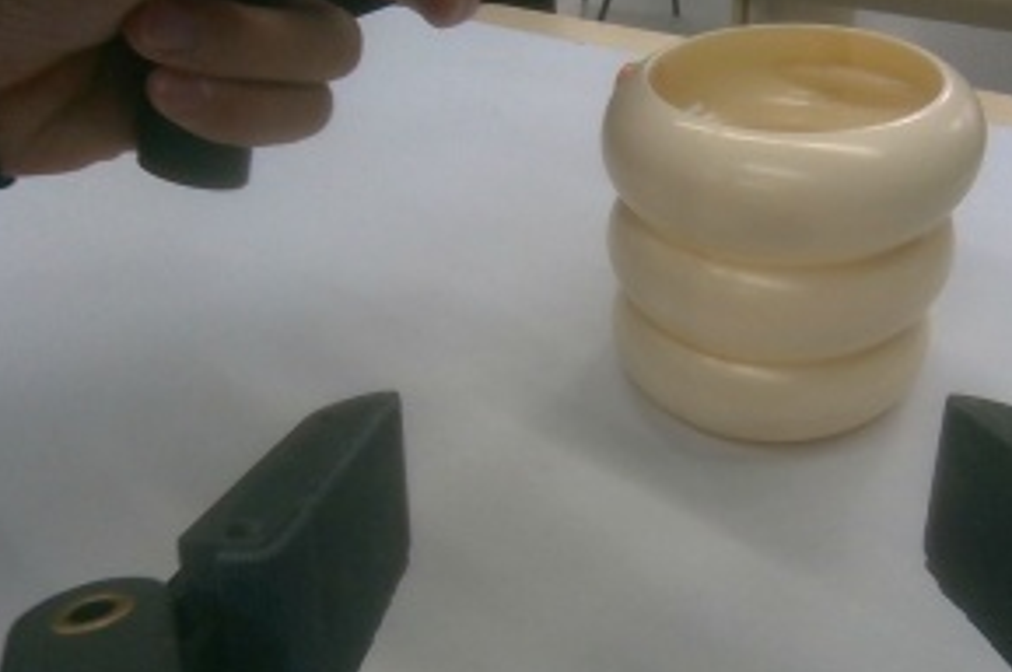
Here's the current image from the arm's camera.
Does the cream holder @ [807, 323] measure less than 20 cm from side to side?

Yes

